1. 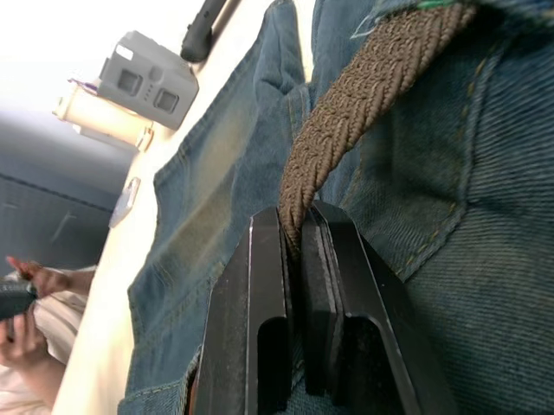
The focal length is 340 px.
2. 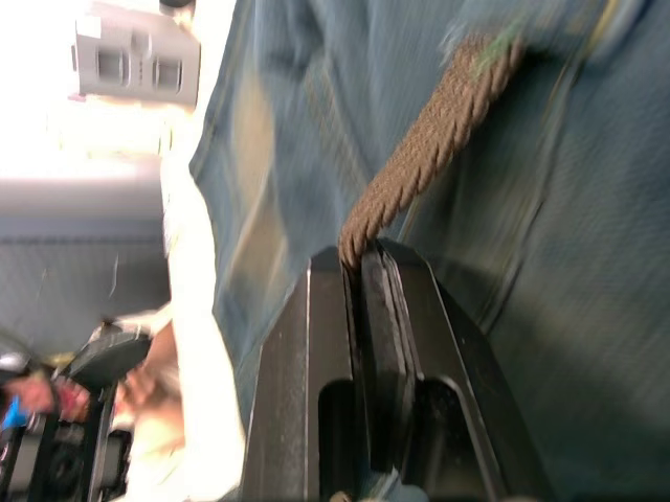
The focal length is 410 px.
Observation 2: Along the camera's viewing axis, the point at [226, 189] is 36.8 cm out.
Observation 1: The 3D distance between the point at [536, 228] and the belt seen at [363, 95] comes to 4.3 cm.
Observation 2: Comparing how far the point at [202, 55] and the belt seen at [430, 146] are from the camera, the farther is the point at [202, 55].
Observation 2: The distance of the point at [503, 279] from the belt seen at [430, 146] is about 3.6 cm.
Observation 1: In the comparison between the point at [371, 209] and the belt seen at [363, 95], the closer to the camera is the belt seen at [363, 95].
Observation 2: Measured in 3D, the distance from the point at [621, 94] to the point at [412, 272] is 4.8 cm.
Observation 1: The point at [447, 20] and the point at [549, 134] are 2.8 cm apart.
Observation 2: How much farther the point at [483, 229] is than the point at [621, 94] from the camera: 2.5 cm.
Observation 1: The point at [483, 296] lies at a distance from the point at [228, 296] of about 5.3 cm.
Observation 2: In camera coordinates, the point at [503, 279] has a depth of 9.2 cm.
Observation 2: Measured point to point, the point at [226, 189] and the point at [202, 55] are 21.9 cm apart.
